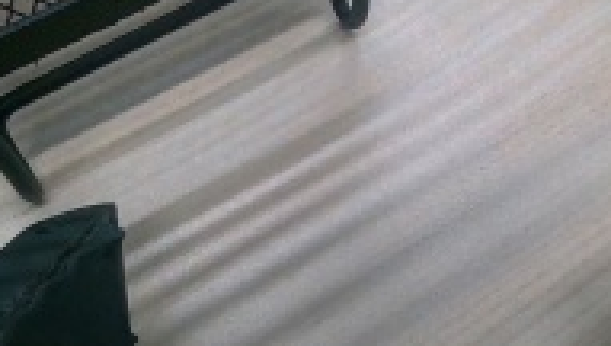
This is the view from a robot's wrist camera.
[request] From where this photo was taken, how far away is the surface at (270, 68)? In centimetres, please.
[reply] Depth: 12.9 cm.
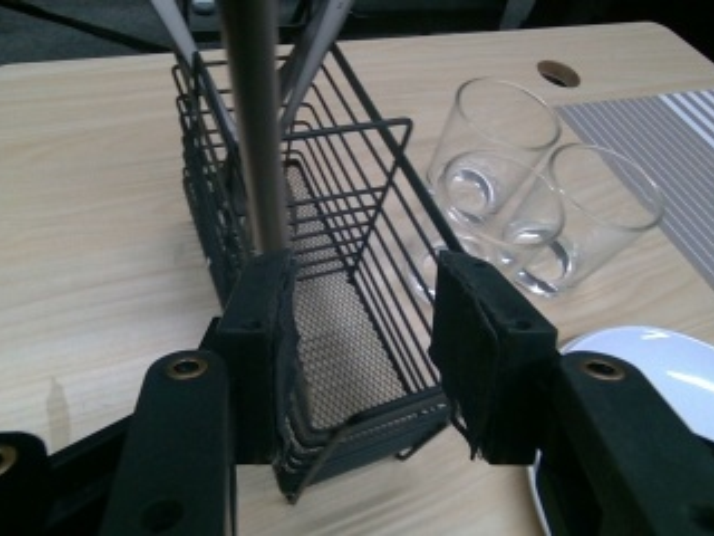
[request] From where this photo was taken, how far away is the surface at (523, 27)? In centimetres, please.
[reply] Depth: 168.5 cm.
